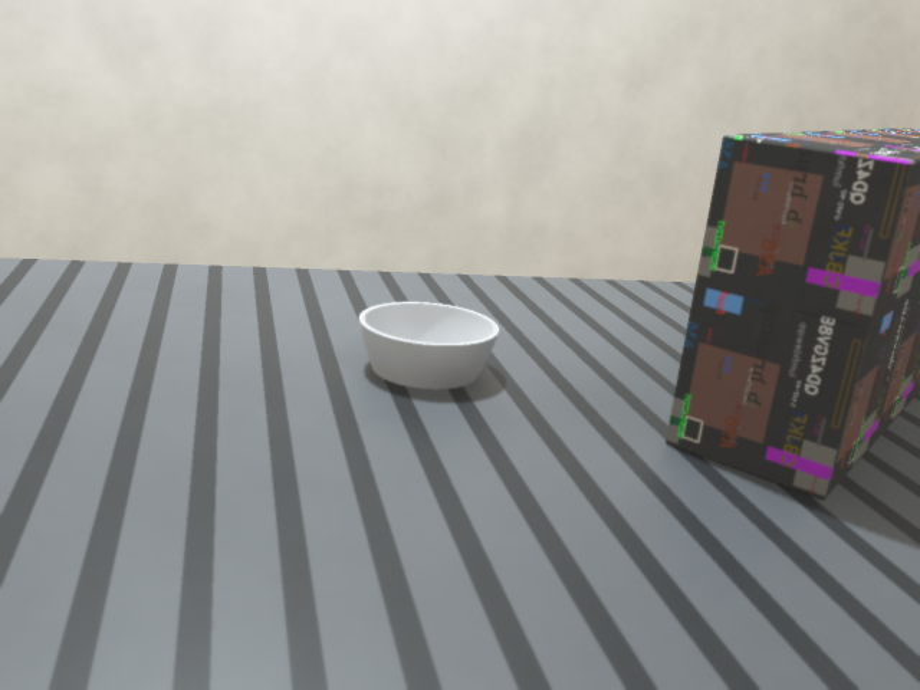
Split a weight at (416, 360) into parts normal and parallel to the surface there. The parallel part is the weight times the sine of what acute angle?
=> 73 degrees
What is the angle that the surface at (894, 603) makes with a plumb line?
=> 90 degrees
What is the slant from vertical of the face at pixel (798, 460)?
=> 0 degrees
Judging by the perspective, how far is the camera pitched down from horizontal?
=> 18 degrees
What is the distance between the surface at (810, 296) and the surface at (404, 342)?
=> 0.137 m
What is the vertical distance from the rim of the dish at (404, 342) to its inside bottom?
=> 0.017 m
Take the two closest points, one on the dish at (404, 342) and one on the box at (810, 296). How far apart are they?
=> 0.073 m
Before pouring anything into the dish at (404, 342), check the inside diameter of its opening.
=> 0.051 m
